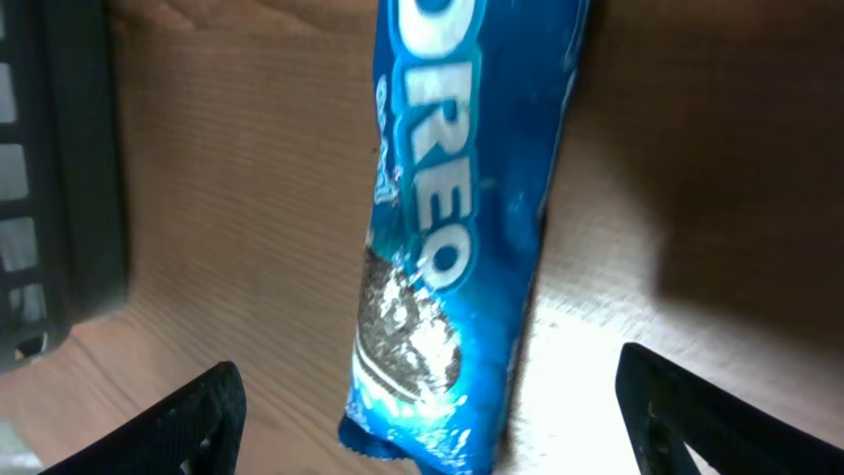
- Does reaching the Oreo packet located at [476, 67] mean moving the hand left or right?
- Going by the photo, right.
- How far ahead of the fingertips is the Oreo packet, measured along the gripper's pointing direction?
- Approx. 2.8 centimetres.
